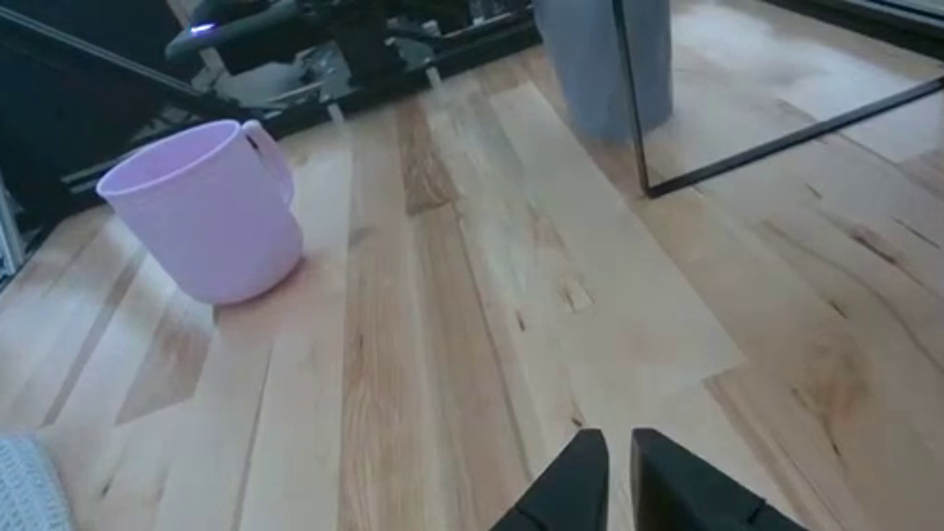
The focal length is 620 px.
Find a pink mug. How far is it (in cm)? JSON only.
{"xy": [199, 192], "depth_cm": 34.2}
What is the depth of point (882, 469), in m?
0.198
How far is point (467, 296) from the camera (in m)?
0.333
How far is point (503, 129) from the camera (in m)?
0.498
